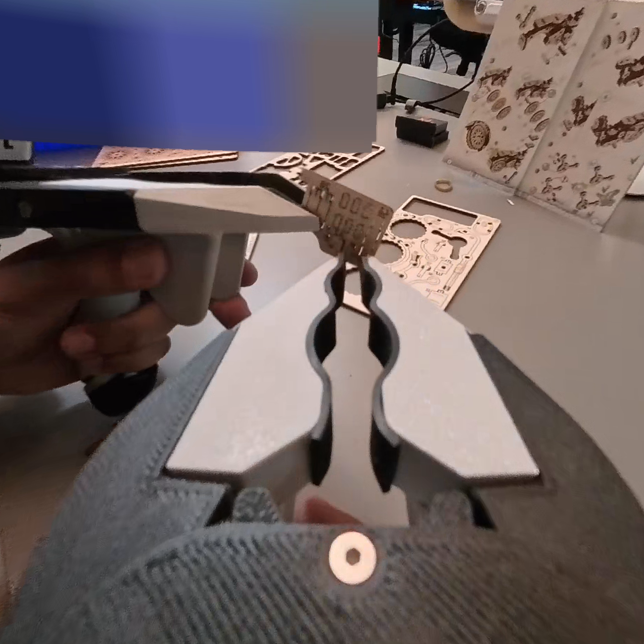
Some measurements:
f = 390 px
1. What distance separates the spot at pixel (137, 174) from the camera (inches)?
Roughly 7.2 inches.
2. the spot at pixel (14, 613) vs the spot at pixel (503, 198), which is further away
Looks like the spot at pixel (503, 198).
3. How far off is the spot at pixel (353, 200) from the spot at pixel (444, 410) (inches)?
Looks like 3.6 inches.
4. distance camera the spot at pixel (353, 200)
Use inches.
5.5 inches.
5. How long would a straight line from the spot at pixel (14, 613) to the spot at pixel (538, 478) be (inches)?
My estimate is 3.0 inches.
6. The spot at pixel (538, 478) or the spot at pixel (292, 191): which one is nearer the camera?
The spot at pixel (538, 478) is closer to the camera.
